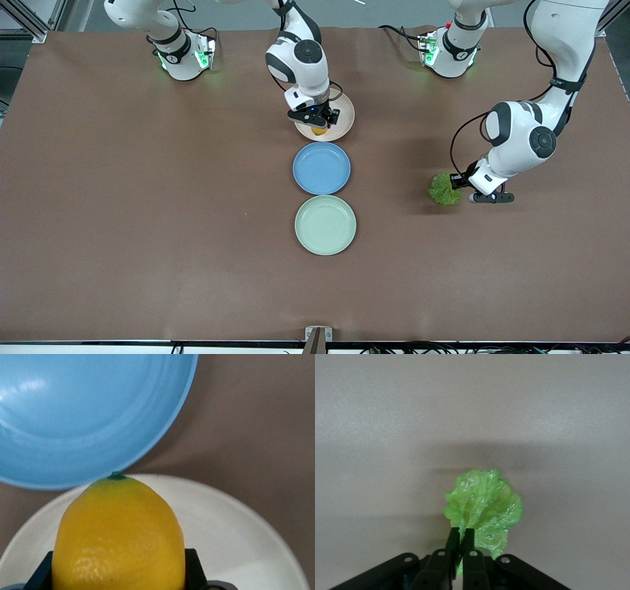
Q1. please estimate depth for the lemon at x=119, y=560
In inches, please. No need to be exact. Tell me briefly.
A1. The distance from the camera to the lemon at x=119, y=560 is 5 inches.

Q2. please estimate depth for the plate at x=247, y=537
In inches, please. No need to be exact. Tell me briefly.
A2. The distance from the camera to the plate at x=247, y=537 is 8 inches.

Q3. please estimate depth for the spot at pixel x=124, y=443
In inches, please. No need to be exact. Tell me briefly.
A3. The distance from the camera to the spot at pixel x=124, y=443 is 8 inches.

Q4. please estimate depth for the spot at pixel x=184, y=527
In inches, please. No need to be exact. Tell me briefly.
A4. The distance from the camera to the spot at pixel x=184, y=527 is 9 inches.

